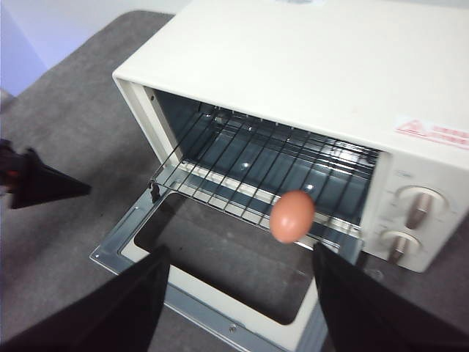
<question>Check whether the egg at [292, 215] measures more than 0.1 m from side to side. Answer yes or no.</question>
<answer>No</answer>
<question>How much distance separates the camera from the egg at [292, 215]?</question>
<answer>0.35 m</answer>
